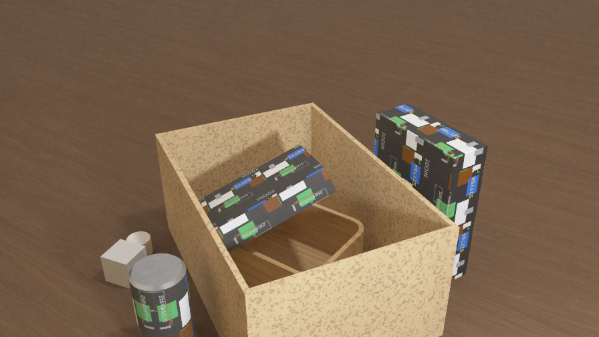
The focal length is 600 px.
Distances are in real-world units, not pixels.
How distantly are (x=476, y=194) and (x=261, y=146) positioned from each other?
349 mm

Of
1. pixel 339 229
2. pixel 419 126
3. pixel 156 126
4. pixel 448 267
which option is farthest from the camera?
pixel 156 126

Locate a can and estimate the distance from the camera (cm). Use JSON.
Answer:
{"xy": [161, 297], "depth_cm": 67.9}

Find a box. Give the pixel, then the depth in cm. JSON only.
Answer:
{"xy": [267, 196], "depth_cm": 77.0}

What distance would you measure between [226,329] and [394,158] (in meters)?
0.33

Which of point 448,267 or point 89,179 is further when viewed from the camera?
point 89,179

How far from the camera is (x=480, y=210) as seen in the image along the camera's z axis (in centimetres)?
101.2

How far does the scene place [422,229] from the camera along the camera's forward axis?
0.74 meters

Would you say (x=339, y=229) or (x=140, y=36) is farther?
(x=140, y=36)

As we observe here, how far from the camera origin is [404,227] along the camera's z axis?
2.576 feet

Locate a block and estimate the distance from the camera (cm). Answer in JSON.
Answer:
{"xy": [121, 261], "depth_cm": 83.2}

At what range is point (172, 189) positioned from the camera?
851 millimetres

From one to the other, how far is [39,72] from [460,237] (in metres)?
1.21

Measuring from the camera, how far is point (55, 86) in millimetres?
1483

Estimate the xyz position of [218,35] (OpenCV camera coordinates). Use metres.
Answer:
(-0.244, -0.403, 1.820)

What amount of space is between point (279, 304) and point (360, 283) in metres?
0.10

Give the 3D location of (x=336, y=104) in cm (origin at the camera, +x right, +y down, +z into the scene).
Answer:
(8.5, -14.7, 138.1)

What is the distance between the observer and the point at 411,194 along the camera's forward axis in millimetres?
752

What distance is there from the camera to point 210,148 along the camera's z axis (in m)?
0.93

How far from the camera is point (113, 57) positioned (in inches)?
65.36
